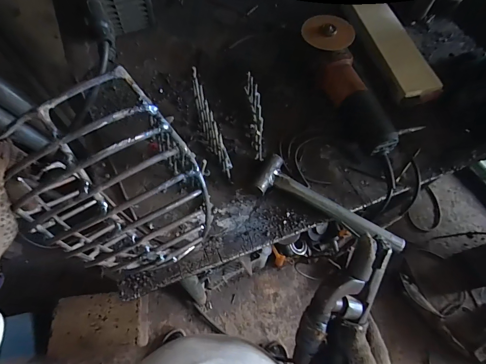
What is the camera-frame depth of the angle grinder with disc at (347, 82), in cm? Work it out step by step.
Edges: (319, 14), (378, 153)
True size parallel to the image plane ≈ 26.9 cm
Size in the image = √((378 - 319)² + (153 - 14)²) = 151 px
Focal length ≈ 300 px
Depth = focal length × true size / size in the image = 300 × 26.9 / 151 = 53.4 cm
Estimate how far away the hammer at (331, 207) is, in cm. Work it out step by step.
Edges: (266, 160), (402, 251)
True size parallel to the image plane ≈ 26.1 cm
Size in the image = √((402 - 266)² + (251 - 160)²) = 164 px
Depth = focal length × true size / size in the image = 300 × 26.1 / 164 = 47.7 cm
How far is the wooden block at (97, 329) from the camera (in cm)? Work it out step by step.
Edges: (51, 328), (148, 318)
True size parallel to the image plane ≈ 36.6 cm
Size in the image = √((148 - 51)² + (328 - 318)²) = 98 px
Depth = focal length × true size / size in the image = 300 × 36.6 / 98 = 112.0 cm
